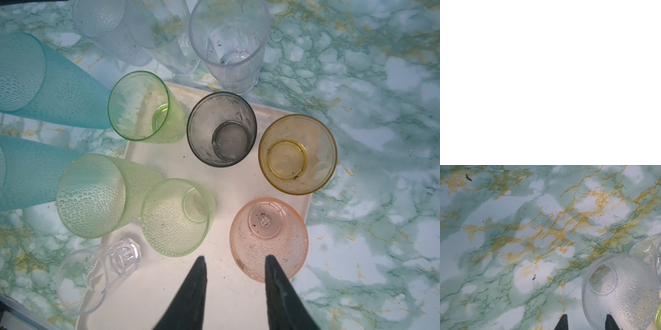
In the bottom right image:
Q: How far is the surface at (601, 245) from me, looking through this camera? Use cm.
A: That's 18.1cm.
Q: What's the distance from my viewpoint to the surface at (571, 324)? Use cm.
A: It's about 18.5cm away.
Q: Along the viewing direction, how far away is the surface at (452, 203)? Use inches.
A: Its depth is about 8.5in.
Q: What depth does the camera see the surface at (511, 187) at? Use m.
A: Looks like 0.203m.
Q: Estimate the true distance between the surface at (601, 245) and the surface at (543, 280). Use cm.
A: My estimate is 9.9cm.
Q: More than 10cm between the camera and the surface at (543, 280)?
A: Yes
